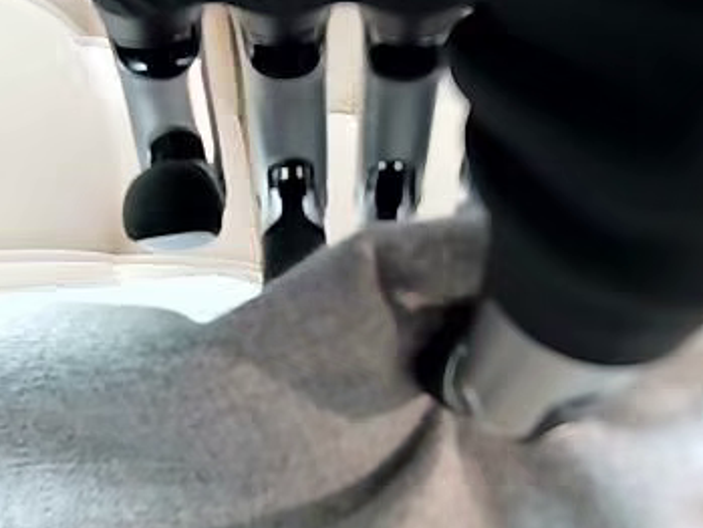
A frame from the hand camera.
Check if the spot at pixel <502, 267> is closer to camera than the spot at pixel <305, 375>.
Yep
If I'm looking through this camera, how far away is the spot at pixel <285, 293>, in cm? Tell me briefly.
Estimated at 10.4 cm.
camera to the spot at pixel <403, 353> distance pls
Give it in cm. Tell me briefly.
10.8 cm.
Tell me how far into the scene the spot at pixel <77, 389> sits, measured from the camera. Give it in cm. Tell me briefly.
The spot at pixel <77, 389> sits about 9.8 cm away.
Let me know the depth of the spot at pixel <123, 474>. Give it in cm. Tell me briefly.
It's roughly 9.6 cm from the lens.
